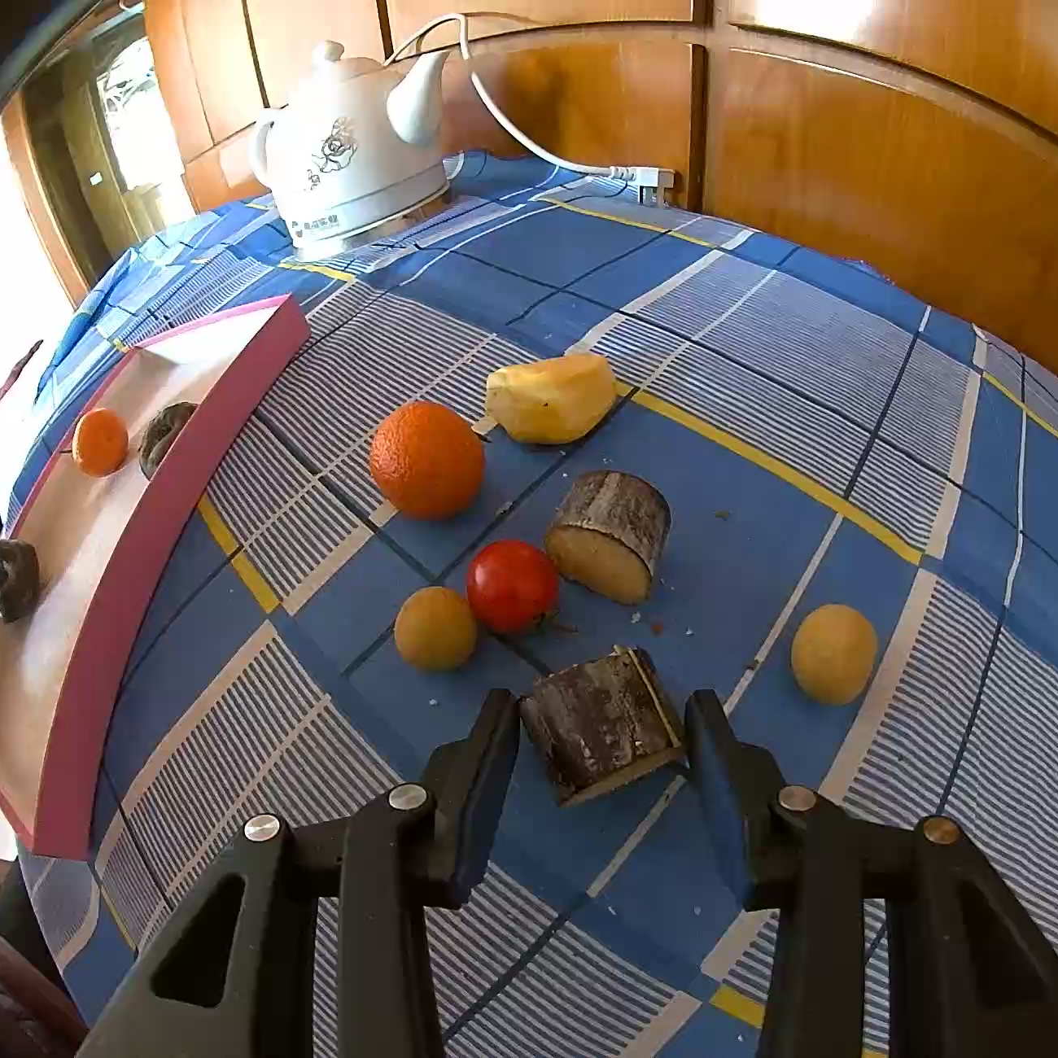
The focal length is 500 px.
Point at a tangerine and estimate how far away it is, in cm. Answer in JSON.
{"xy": [428, 461], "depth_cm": 14.5}
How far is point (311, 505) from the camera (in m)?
0.173
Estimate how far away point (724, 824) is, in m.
0.080
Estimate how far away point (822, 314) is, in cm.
23.1
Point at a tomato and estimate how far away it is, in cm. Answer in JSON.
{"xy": [509, 578], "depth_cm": 13.5}
